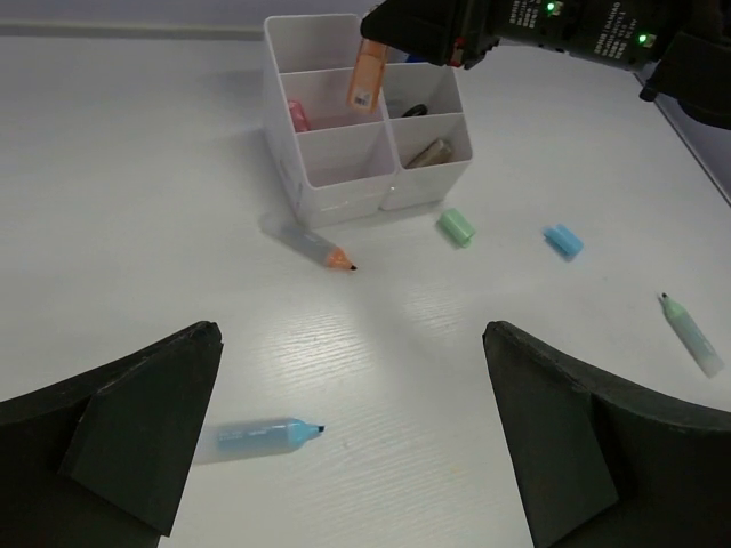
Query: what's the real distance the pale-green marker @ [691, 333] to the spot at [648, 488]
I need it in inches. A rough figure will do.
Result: The distance is about 23 inches.
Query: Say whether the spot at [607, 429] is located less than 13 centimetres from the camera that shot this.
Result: yes
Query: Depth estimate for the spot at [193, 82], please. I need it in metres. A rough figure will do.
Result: That's 0.51 metres.
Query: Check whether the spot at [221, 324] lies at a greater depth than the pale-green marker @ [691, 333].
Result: no
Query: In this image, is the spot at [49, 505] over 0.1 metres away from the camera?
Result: no
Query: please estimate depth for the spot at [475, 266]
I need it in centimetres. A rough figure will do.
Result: About 50 centimetres from the camera.
